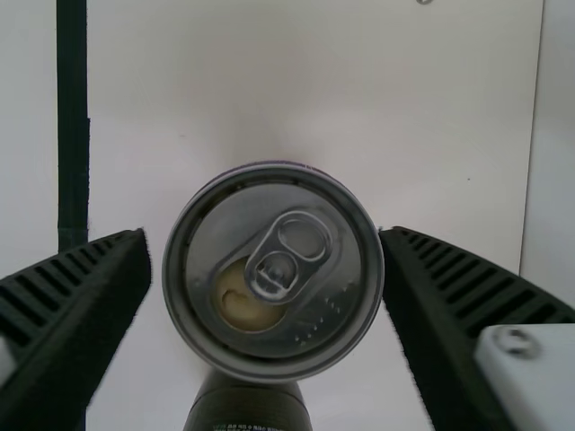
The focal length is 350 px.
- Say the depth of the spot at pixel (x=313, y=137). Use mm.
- approx. 232 millimeters
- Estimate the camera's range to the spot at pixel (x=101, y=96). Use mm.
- approx. 223 millimeters
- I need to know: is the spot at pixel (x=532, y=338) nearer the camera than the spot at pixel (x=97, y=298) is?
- yes
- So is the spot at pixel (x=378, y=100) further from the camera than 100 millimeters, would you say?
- yes
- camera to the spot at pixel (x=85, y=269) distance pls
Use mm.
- approx. 91 millimeters
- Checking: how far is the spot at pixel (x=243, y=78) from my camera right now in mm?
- approx. 227 millimeters
